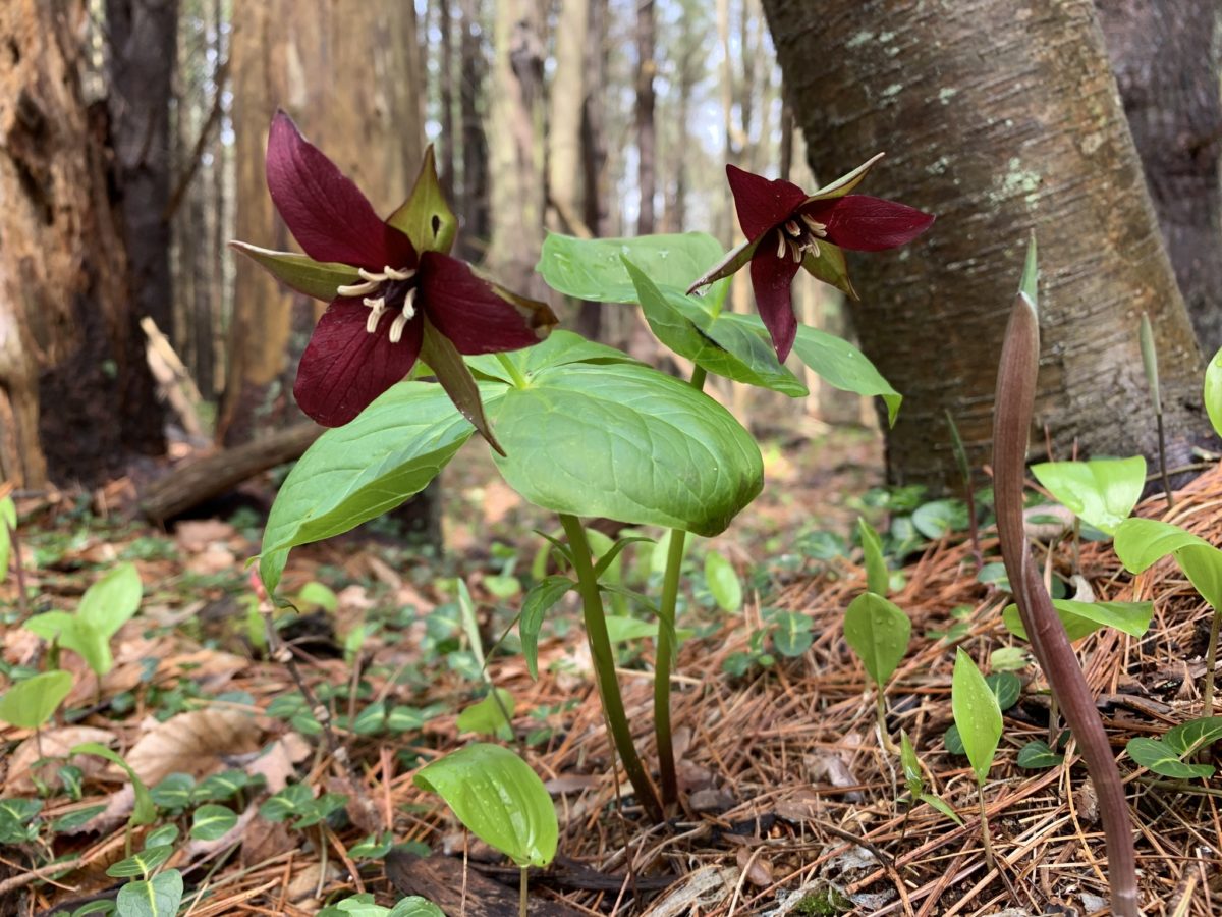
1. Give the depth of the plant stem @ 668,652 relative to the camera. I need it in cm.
Its depth is about 45.6cm.
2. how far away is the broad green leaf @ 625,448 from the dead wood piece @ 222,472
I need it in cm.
That's roughly 104.7cm.
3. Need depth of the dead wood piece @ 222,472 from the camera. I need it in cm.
I'd estimate 125.9cm.
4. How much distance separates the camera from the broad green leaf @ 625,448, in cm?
About 33.5cm.
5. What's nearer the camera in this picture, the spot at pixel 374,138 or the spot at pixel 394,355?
The spot at pixel 394,355 is closer to the camera.
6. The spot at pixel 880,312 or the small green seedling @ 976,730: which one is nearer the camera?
The closer one is the small green seedling @ 976,730.
